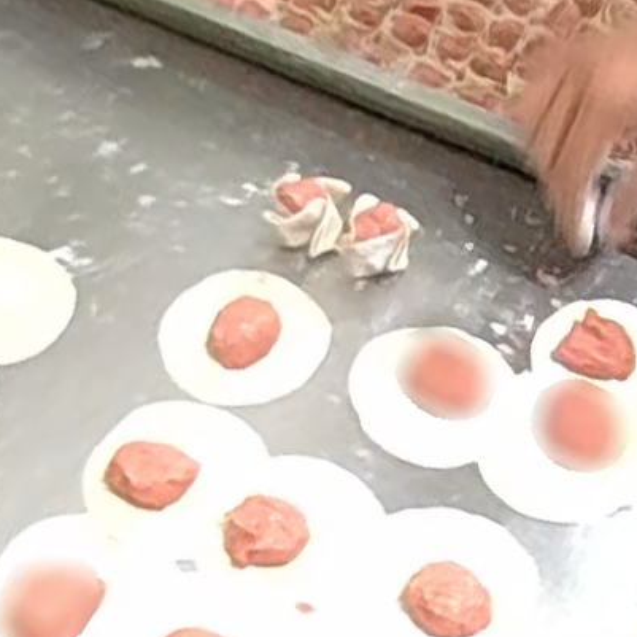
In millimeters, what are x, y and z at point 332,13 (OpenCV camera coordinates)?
(10, -179, 706)

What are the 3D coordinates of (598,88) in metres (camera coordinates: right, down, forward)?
(0.131, -0.107, 0.543)

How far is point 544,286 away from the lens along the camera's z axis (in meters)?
0.62

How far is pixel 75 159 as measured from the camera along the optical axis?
0.67 metres

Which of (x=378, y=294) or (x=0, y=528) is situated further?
(x=378, y=294)

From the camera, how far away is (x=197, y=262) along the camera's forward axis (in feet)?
2.06

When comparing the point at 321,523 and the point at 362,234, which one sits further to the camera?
the point at 362,234

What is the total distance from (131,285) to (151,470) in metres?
0.13

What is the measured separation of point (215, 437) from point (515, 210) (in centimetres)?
22.0

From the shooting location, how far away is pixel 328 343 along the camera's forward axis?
23.38 inches

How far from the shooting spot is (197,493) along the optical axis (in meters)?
0.54

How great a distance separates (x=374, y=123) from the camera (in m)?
0.69

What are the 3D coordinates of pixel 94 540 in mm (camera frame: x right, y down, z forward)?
(-100, 100, 520)

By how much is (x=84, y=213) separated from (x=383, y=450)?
22.0 cm

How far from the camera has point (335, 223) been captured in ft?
2.06

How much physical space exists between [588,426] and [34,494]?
0.27m

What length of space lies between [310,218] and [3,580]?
0.24m

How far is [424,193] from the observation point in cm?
65.6

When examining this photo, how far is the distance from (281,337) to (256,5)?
0.759 feet

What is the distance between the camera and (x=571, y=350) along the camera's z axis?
22.76 inches
